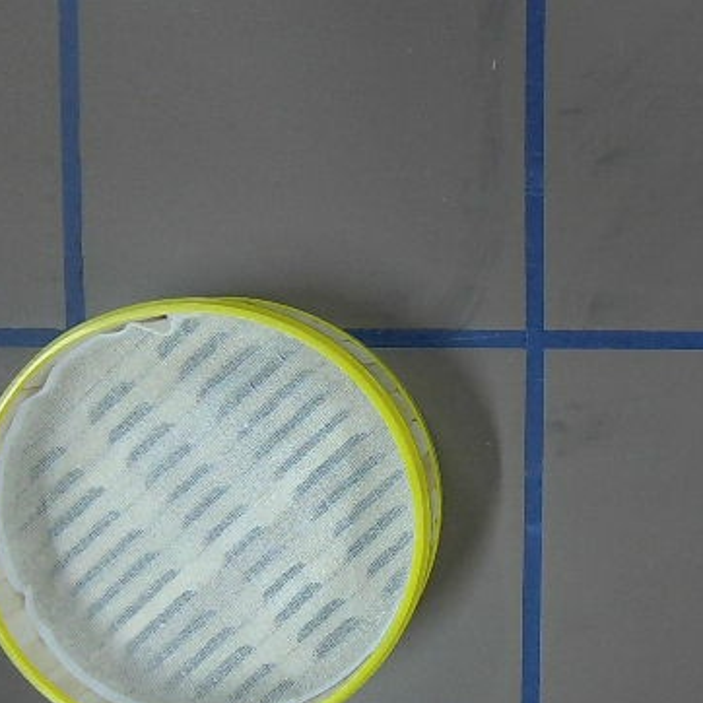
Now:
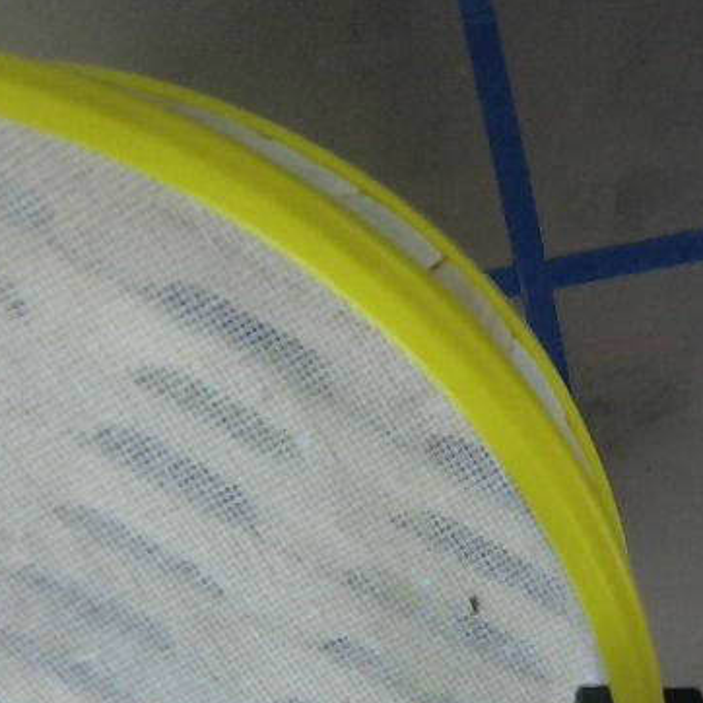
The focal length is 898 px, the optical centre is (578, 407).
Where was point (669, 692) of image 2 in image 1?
on the gripper
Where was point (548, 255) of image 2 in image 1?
[546, 328]
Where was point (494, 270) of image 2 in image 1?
[513, 331]
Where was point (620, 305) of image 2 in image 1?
[582, 365]
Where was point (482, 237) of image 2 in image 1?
[510, 310]
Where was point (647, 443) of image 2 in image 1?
[583, 453]
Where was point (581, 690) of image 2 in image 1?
moved
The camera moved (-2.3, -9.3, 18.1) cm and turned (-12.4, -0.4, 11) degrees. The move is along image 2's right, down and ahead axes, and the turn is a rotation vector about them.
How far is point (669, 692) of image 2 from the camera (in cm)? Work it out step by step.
Same point in image 1: it moves with the camera, so can't triangulate
Estimated depth ~ 15.7 cm
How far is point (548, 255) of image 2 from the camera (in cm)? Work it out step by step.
Same point in image 1: (546, 328)
Lens distortion: small
Corrected for the turn = (546, 328) rotated by (12.4, 0.4, -11) degrees = (517, 134)
Disparity in y = 134 - 255 = -121 px
Pixels from centre = 134 - 407 = -273 px
Depth = (focal length * move down - pixels from centre * move ahead) / disparity = (898 * (-9.3) - (-273) * 18.1) / (-121) = (-8351.4 - (-4941.3)) / (-121) = -3410.1 / (-121) = 28.2 cm
